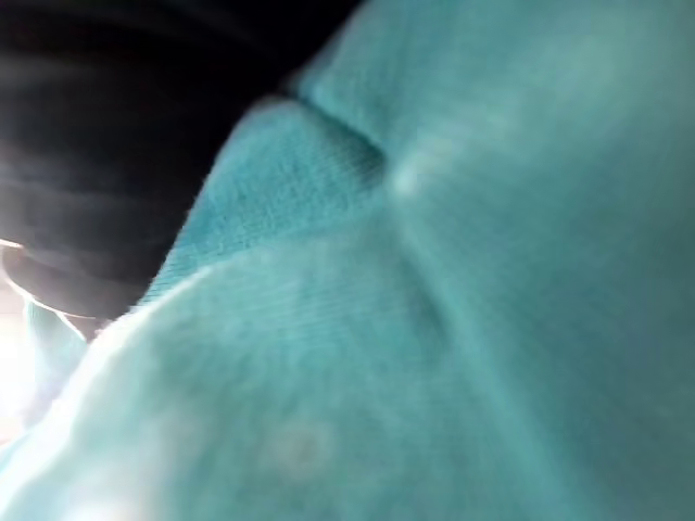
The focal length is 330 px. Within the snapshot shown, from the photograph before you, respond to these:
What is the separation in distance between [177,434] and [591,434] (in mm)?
50

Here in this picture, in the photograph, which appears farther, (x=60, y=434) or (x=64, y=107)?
(x=64, y=107)

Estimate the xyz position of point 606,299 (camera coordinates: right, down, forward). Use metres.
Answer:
(0.031, 0.003, 0.037)

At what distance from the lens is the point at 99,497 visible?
40 mm

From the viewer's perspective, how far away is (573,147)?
4.0 centimetres

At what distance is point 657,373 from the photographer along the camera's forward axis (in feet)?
0.116

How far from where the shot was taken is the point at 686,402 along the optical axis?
0.106ft

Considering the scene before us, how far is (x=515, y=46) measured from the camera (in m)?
0.040

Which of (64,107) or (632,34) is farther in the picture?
(64,107)

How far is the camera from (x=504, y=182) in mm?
43

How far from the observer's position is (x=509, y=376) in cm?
4.1

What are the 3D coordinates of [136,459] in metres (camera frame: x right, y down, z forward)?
(-0.025, 0.023, 0.041)

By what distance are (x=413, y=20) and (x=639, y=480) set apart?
0.198 ft

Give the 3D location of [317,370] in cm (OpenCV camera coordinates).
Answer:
(-0.3, 1.3, 4.5)

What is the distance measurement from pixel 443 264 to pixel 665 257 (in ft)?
0.076

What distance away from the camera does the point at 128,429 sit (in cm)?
4.3

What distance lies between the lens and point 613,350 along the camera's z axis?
1.44 inches

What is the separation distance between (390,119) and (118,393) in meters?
0.055

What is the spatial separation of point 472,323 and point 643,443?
0.070ft

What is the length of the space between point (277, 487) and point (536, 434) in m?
0.032
